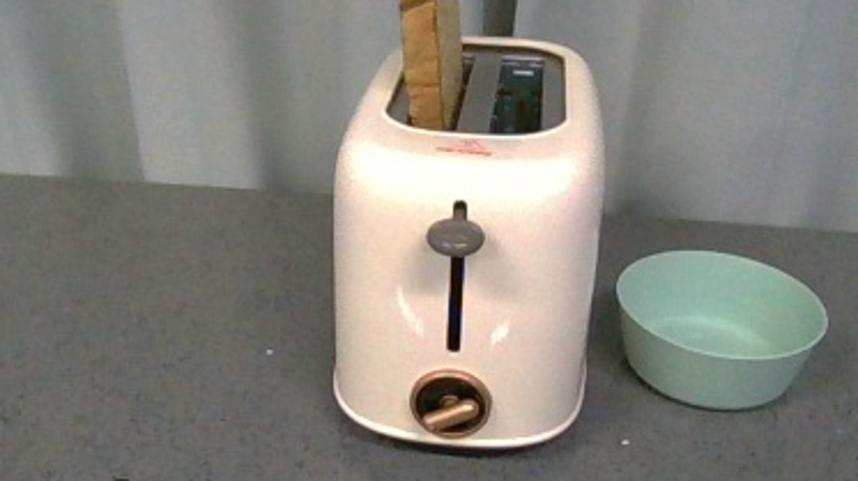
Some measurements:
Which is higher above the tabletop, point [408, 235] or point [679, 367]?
point [408, 235]
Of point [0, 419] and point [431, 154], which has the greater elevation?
point [431, 154]
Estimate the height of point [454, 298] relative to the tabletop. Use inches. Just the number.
4.1
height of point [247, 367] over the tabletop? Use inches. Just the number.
0.0
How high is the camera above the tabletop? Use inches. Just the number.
12.0
